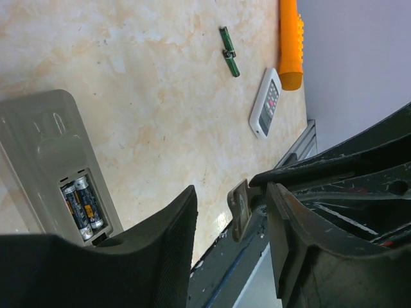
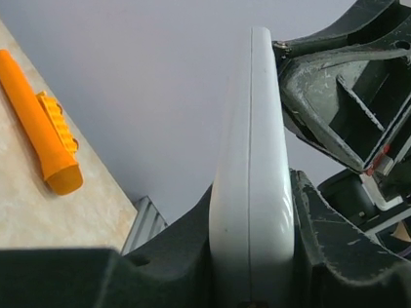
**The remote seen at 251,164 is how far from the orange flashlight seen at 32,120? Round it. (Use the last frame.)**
61 centimetres.

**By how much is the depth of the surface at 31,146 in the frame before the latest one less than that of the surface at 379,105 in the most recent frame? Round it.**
4 centimetres.

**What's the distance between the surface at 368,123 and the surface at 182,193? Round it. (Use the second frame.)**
72 centimetres.

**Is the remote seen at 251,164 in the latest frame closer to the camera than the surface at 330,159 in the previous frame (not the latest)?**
Yes.

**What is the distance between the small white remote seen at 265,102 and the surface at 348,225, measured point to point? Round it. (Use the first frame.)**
33 centimetres.

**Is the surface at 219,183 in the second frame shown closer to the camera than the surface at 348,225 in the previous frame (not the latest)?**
Yes.

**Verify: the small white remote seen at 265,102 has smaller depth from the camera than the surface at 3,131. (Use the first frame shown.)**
No.

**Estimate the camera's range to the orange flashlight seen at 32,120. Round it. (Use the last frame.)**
64 centimetres.

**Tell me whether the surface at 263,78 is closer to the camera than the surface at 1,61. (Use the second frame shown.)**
Yes.

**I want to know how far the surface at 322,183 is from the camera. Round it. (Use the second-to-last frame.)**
16 centimetres.

